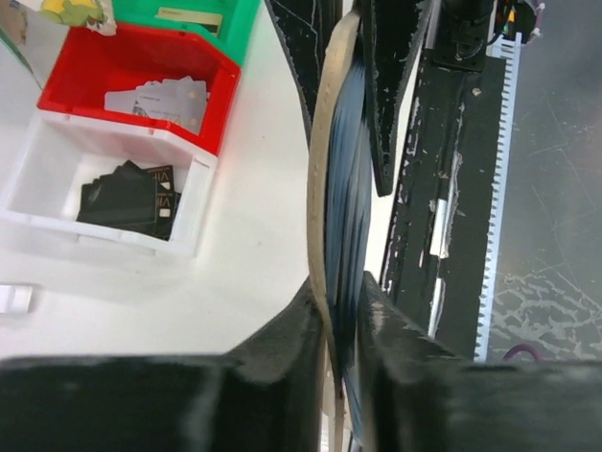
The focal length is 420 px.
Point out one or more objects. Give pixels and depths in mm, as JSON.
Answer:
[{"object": "red bin", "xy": [147, 67], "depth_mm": 534}]

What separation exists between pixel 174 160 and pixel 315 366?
43.6cm

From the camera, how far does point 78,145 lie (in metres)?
0.504

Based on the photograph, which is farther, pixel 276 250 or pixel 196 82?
pixel 196 82

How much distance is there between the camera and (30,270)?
1.609 feet

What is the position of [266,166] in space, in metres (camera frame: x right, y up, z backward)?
(-0.040, 0.072, -0.508)

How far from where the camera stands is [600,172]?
19.07 inches

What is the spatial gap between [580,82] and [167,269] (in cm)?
57.9

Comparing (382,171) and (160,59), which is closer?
(382,171)

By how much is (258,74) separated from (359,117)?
18.55 inches

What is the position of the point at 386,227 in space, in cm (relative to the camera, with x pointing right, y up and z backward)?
(10.1, -0.2, -48.1)

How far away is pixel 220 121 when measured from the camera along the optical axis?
49.0cm

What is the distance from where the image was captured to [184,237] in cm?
45.3

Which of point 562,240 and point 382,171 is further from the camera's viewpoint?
point 562,240

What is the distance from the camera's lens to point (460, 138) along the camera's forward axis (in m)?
0.505

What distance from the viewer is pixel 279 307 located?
0.464m

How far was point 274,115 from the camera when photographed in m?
0.525

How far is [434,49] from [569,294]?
1.155 feet
